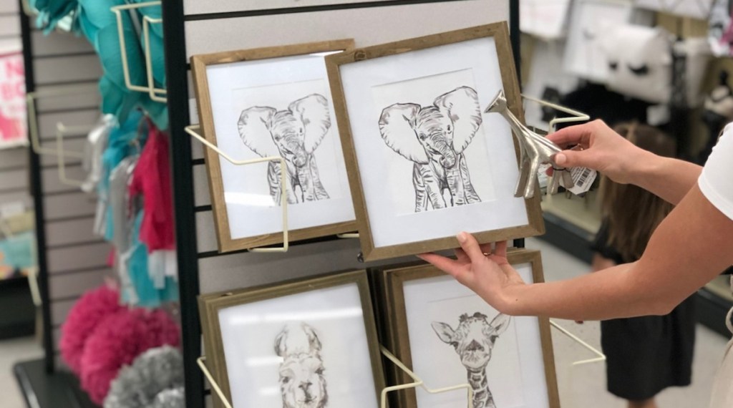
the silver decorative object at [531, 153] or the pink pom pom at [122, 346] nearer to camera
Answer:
silver decorative object
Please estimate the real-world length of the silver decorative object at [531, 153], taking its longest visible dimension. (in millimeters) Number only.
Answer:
164
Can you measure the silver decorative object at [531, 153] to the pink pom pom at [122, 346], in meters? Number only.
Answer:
1.391
